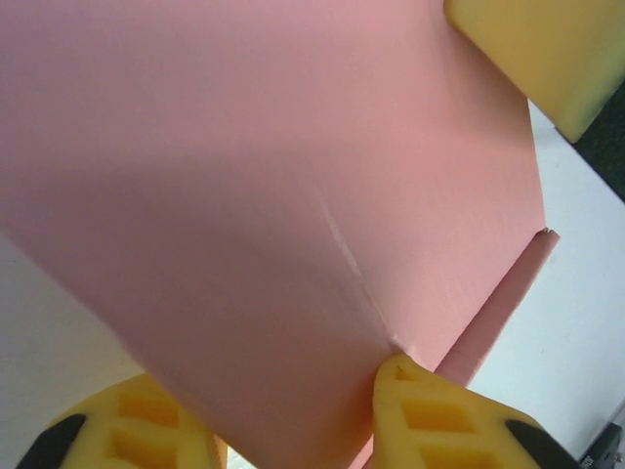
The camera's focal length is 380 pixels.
<question>Of pixel column 152, row 430 and pixel column 104, row 363, is the latter farther from the camera?</question>
<answer>yep</answer>
<question>How far does the camera sit from pixel column 43, row 297? Tell me briefly.</question>
<answer>7.4 cm or so.</answer>
<question>What depth would a depth sensor at the camera report for pixel column 581, row 379? Tell me briefly.</question>
<answer>30.5 cm.</answer>
<question>Could you tell me how far apart pixel column 152, row 430 and pixel column 371, row 415 really are? Tell me briefly.</question>
<answer>Just about 3.5 cm.</answer>
